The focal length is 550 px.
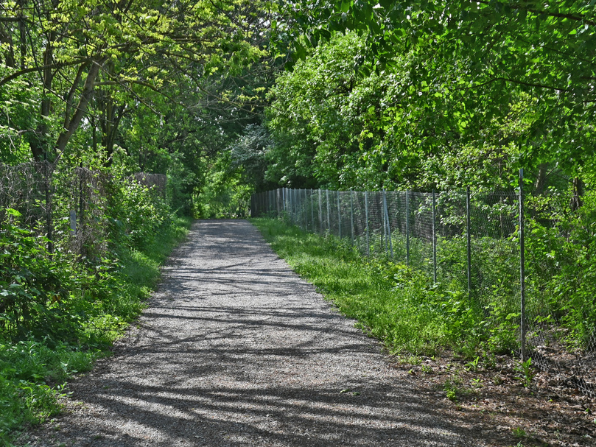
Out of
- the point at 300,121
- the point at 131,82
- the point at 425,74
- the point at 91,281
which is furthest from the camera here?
the point at 300,121

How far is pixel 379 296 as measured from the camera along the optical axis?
30.6 feet

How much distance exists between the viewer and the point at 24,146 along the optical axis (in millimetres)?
14293

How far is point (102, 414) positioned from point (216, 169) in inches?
1927

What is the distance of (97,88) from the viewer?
48.5 ft

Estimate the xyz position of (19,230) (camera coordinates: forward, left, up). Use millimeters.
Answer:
(5922, 3079, -74)

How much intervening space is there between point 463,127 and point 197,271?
7978 millimetres

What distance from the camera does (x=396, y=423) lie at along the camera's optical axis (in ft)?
15.4

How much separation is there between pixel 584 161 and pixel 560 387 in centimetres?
246

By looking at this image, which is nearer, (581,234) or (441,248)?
(581,234)

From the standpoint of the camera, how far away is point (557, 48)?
519 cm

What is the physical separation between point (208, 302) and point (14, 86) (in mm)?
6261

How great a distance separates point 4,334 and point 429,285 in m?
6.16

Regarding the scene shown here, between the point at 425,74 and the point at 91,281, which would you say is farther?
the point at 91,281

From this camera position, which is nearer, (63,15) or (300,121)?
(63,15)

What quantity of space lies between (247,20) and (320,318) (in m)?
6.87

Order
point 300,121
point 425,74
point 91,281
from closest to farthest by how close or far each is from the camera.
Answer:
point 425,74 < point 91,281 < point 300,121

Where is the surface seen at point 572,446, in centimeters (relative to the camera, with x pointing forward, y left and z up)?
(438, -213, -173)

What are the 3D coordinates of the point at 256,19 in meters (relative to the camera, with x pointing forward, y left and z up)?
(12.76, 0.98, 4.78)

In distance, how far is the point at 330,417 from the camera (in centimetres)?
480

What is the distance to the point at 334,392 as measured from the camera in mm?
5425

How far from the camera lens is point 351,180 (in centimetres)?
1948

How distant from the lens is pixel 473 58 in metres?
5.60
